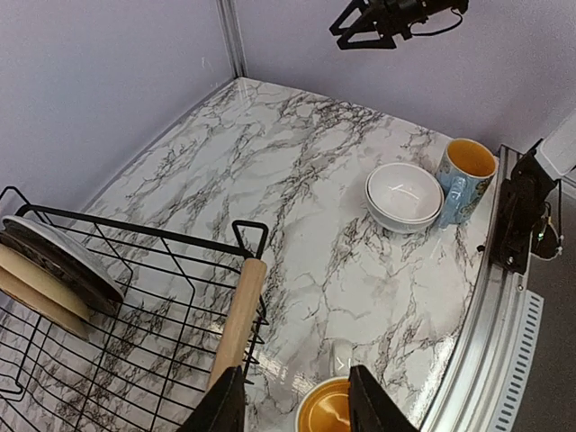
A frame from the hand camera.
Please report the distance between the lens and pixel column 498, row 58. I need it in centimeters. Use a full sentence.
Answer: In this image, the depth of pixel column 498, row 58 is roughly 43.3 cm.
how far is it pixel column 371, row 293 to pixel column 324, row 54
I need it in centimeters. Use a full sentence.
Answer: The distance from pixel column 371, row 293 to pixel column 324, row 54 is 55.7 cm.
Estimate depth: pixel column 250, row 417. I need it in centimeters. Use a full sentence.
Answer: From where the picture was taken, pixel column 250, row 417 is about 31.9 cm away.
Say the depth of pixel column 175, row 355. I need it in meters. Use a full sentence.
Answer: The camera sees pixel column 175, row 355 at a depth of 0.370 m.
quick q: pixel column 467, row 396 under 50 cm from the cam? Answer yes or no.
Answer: Yes
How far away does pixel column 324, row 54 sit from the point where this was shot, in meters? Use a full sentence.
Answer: The z-distance from the camera to pixel column 324, row 54 is 0.648 m.
